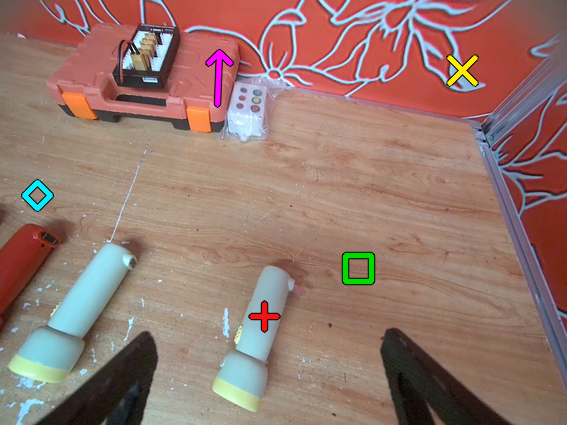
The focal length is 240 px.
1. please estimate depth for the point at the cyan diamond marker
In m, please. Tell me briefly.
Close to 0.307 meters.
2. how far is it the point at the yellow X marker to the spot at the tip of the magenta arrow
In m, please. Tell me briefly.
Around 0.453 meters.
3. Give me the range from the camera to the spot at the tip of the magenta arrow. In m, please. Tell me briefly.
Close to 0.419 meters.
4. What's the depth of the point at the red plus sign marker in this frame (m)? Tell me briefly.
About 0.244 meters from the camera.
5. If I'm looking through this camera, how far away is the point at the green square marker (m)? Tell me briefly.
About 0.319 meters.
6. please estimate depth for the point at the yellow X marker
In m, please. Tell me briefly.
Estimated at 0.461 meters.
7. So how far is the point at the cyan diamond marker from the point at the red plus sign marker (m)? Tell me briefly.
About 0.348 meters, straight-line.
